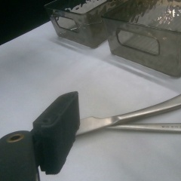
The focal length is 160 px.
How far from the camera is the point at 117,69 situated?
0.293m

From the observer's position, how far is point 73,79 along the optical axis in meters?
0.307

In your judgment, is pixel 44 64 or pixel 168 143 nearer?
pixel 168 143

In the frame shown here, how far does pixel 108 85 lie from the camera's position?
0.269 metres

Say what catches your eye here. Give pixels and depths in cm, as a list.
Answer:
- knife (135,113): 20.7 cm

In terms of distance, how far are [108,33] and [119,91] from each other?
0.114 metres

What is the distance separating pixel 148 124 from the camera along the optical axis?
0.194 meters

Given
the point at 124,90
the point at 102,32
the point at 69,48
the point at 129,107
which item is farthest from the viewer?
the point at 69,48

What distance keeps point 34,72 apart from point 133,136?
253 mm

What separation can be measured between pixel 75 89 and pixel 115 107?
85 mm

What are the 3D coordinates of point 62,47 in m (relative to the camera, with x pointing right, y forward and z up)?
(-0.065, 0.408, 0.104)

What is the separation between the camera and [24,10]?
26.11 inches

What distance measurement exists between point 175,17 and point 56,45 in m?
0.299

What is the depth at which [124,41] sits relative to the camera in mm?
276

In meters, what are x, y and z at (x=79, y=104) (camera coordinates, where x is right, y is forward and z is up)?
(-0.016, 0.259, -0.021)

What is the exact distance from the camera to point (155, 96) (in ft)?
0.735

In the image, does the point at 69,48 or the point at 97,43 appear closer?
the point at 97,43

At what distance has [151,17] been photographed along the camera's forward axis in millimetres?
372
